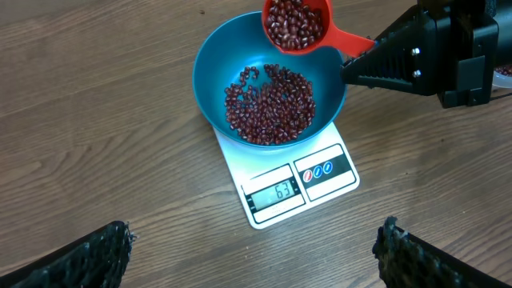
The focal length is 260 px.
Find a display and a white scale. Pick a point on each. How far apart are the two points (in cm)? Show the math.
Display: at (278, 192), depth ≈ 32.9 cm
White scale: at (290, 178), depth ≈ 33.2 cm
Offset in the image plane ≈ 2.4 cm
Depth offset = 33.2 − 32.9 = 0.3 cm
Distance = √(offset in the image plane² + depth offset²) = √(2.4² + 0.3²) = 2.4 cm
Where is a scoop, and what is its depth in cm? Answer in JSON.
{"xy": [353, 44], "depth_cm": 23.1}
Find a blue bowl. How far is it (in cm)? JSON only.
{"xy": [237, 47], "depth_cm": 33.0}
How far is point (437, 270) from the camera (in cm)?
6.7
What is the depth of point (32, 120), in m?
0.38
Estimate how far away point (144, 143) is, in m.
0.37
